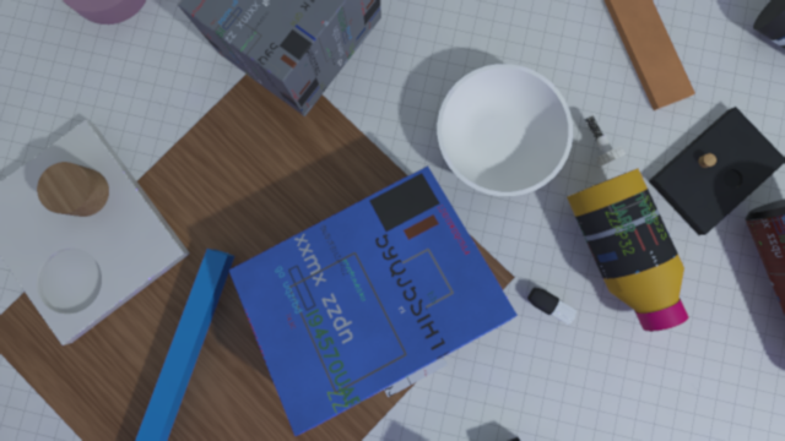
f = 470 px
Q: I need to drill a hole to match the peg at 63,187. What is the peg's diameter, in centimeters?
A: Approx. 3.6 centimeters
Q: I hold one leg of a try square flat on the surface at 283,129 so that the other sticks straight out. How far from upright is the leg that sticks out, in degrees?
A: Approx. 0°
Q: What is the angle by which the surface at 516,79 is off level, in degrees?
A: Approx. 65°
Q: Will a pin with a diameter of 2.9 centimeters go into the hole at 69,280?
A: Yes
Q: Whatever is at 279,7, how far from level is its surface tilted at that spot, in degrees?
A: Approx. 0°
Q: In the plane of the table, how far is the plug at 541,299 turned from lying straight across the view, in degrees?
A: Approx. 31°
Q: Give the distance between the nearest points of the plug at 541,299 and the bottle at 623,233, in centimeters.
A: Approx. 2.6 centimeters
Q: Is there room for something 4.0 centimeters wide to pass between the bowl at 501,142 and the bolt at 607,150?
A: No
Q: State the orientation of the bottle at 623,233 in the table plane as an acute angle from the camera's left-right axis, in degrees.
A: Approx. 68°
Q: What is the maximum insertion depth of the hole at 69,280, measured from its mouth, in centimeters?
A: Approx. 0.6 centimeters
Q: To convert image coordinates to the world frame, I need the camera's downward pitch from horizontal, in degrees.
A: Approx. 85°
